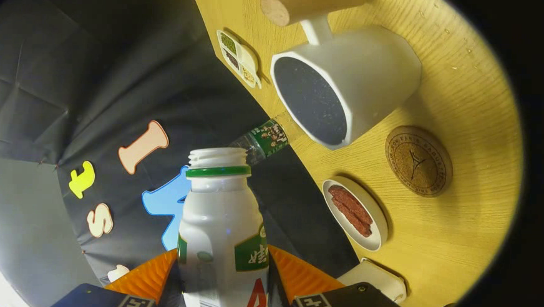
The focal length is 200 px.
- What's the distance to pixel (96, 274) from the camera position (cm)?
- About 63.0 cm from the camera.
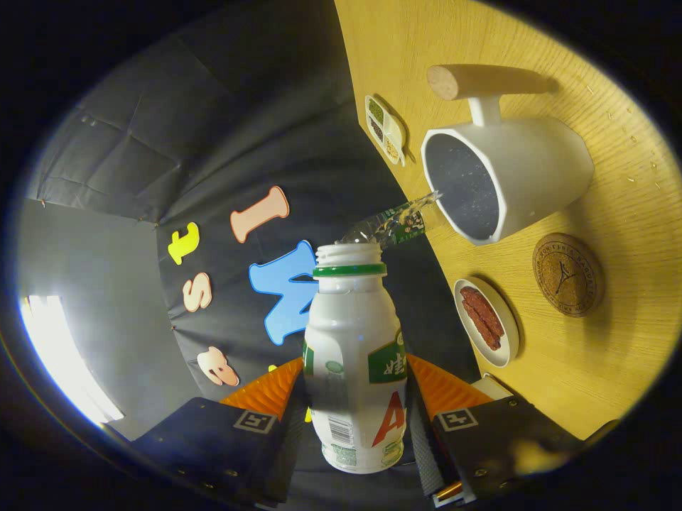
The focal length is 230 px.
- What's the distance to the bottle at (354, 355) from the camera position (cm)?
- About 9.3 cm from the camera.
